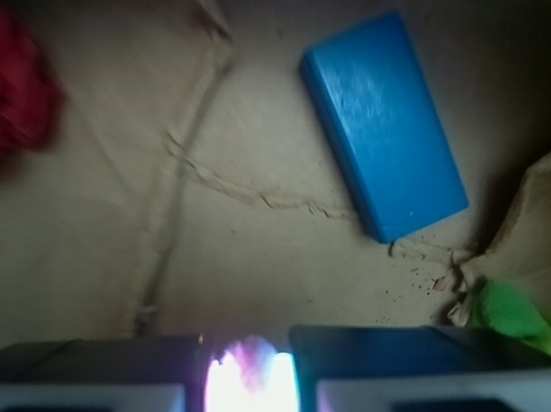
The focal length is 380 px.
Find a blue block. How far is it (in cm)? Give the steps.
Pixel: (364, 78)
Edge pixels: (345, 33), (425, 226)
Apparent span = sqrt((425 - 345)^2 + (226 - 33)^2) = 209 px
Actual span ≈ 5.6 cm
Distance = focal length * actual span / apparent span = 380 * 5.6 / 209 = 10.2 cm
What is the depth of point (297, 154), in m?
0.114
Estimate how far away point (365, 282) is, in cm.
12.0
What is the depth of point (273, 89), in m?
0.111
